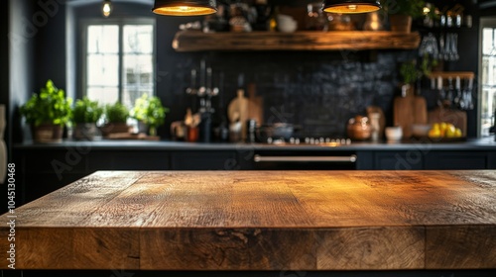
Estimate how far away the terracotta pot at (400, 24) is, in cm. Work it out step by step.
Opposite edges: (390, 23), (411, 23)
Physical size ≈ 20.8 cm
Size in the image = 411 − 390 = 21 px
Focal length ≈ 680 px
Depth = focal length × physical size ÷ size in the image = 680 × 20.8 ÷ 21 = 673.5 cm
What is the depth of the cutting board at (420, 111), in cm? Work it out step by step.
Opposite edges: (420, 96), (420, 124)
Physical size ≈ 28.7 cm
Size in the image = 124 − 96 = 28 px
Depth = focal length × physical size ÷ size in the image = 680 × 28.7 ÷ 28 = 697.0 cm
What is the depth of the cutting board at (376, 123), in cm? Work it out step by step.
Opposite edges: (372, 105), (379, 139)
Physical size ≈ 35.8 cm
Size in the image = √((379 − 372)² + (139 − 105)²) = 35 px
Depth = focal length × physical size ÷ size in the image = 680 × 35.8 ÷ 35 = 695.5 cm
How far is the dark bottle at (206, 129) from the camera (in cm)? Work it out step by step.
Opposite edges: (206, 111), (205, 142)
Physical size ≈ 30.0 cm
Size in the image = √((206 − 205)² + (142 − 111)²) = 31 px
Depth = focal length × physical size ÷ size in the image = 680 × 30.0 ÷ 31 = 658.1 cm
